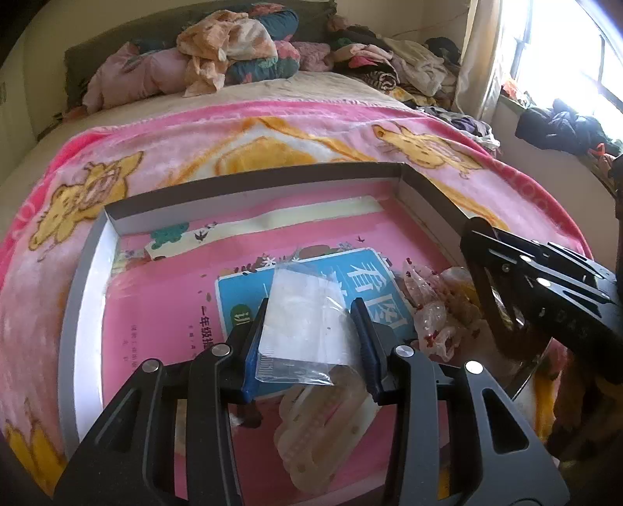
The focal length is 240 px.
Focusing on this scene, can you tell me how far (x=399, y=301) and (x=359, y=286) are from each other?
3.1cm

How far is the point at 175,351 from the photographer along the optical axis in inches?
4.57

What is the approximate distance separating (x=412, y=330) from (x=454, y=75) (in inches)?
74.44

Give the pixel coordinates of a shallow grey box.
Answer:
[84, 280]

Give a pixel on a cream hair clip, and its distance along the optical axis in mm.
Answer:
(323, 432), 77 mm

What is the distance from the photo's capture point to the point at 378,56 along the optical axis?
1.067 meters

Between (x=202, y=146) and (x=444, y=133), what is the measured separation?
51.9cm

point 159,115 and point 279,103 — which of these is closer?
point 279,103

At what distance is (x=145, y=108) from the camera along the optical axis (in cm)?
57.0

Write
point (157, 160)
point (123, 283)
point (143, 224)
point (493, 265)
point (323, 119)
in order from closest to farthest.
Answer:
point (493, 265) < point (123, 283) < point (143, 224) < point (157, 160) < point (323, 119)

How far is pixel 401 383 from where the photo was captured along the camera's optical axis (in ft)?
0.215

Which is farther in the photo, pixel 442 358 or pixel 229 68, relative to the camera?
pixel 229 68

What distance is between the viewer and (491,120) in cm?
118.2

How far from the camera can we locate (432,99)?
122.9 cm

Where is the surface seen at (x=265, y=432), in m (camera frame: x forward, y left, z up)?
(0.093, 0.023, -0.094)

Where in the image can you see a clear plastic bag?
(308, 327)

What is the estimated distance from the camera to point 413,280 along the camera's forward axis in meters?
0.151

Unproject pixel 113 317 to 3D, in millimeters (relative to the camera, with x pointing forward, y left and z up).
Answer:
(121, 140, -49)

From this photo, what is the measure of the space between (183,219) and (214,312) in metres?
0.096

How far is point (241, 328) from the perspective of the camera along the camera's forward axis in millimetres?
94
